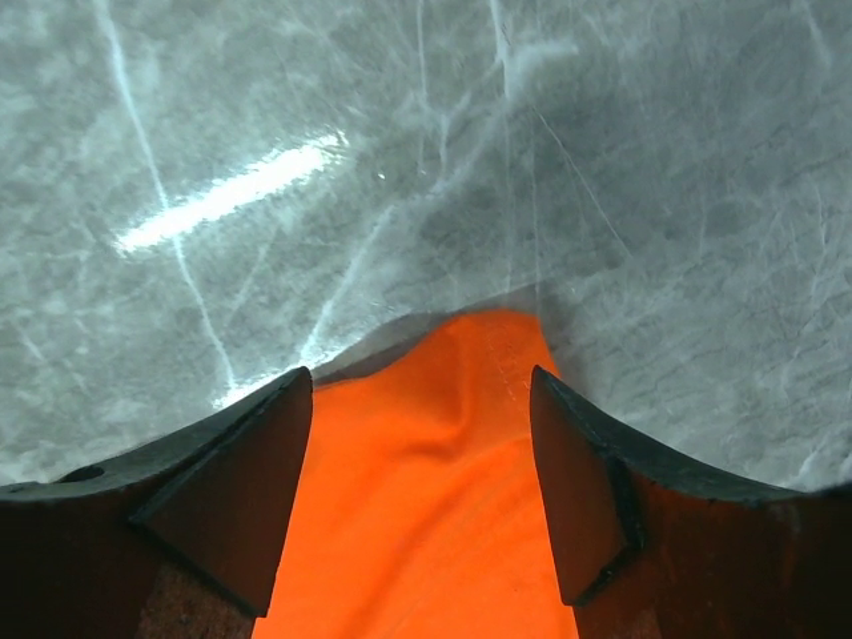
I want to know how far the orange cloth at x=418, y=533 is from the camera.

0.224 m

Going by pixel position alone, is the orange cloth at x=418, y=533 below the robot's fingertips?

yes

